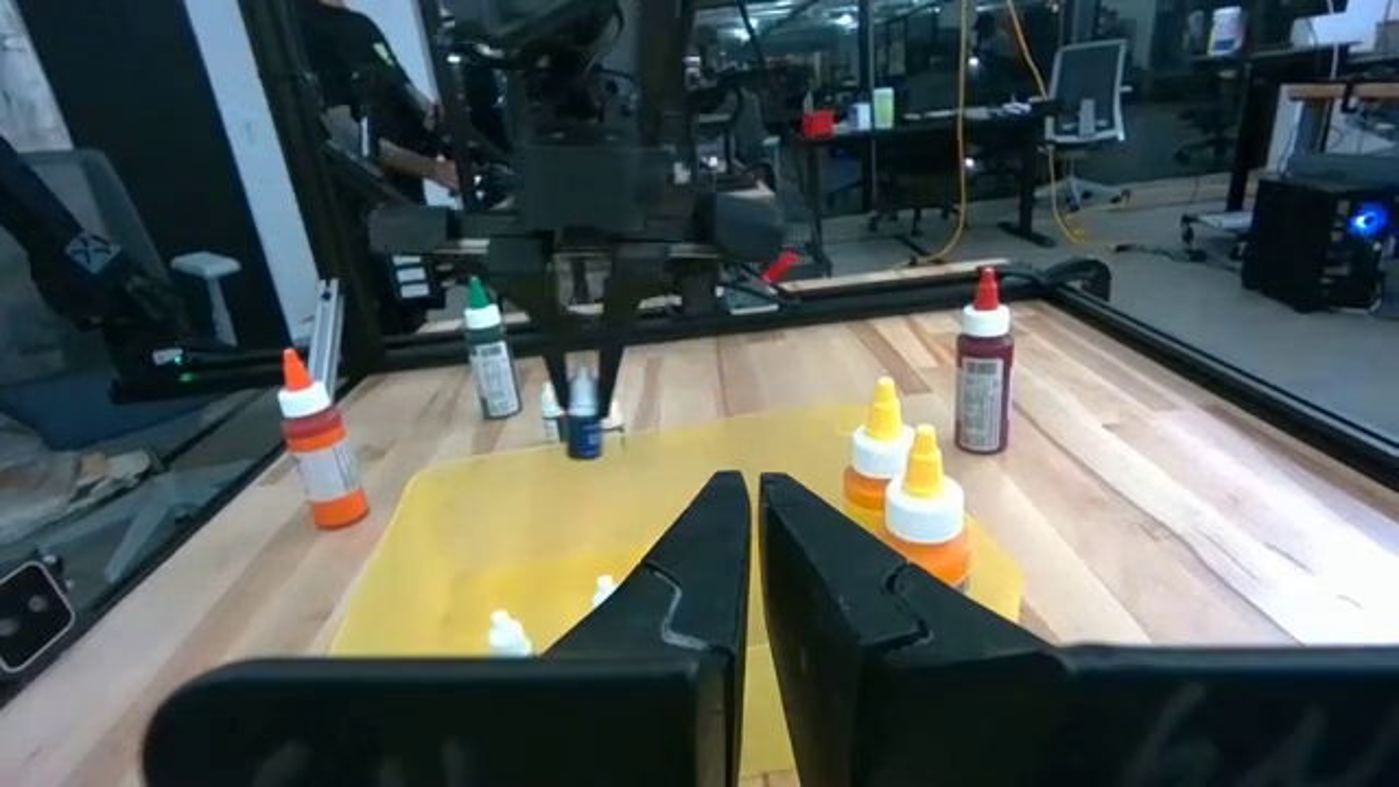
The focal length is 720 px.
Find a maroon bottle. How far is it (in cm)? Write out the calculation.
Position in the image: (982, 366)
Edges: (982, 453), (986, 268)
Size in the image = sqrt((986 - 982)^2 + (453 - 268)^2) = 185 px
Actual size: about 12.0 cm
Depth = focal length * actual size / size in the image = 720 * 12.0 / 185 = 46.7 cm
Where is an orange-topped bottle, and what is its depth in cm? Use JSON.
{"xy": [322, 444], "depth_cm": 45.0}
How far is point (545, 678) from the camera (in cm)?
3.3
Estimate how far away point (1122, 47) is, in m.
4.067
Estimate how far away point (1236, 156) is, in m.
4.010
